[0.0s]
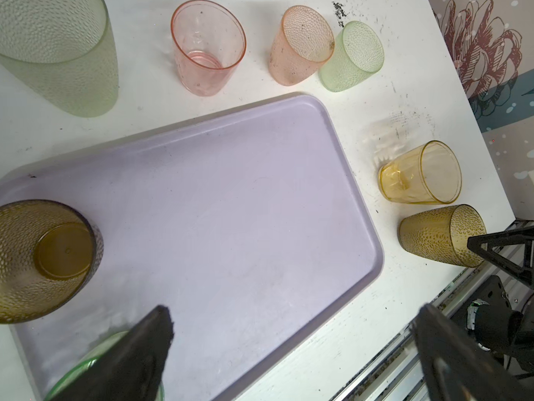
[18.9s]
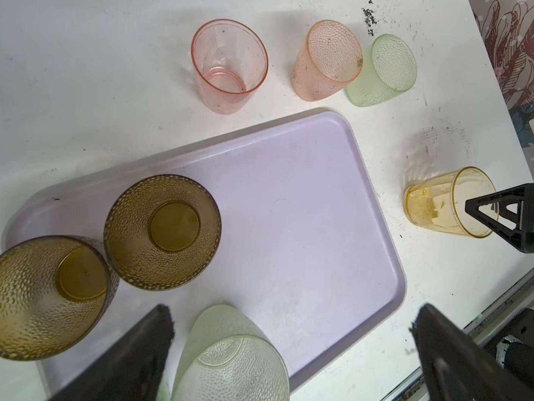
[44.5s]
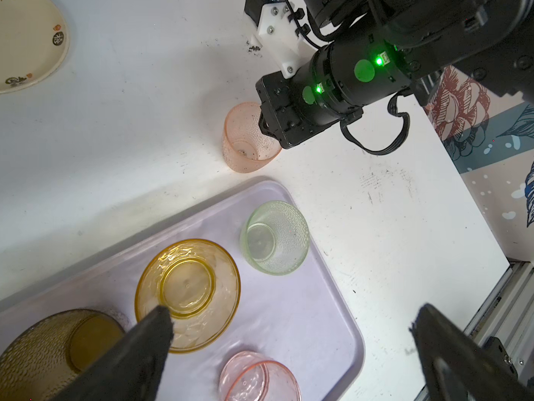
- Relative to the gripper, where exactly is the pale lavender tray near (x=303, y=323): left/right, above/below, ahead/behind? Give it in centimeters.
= right: 1.6, down: 22.9, forward: 15.2
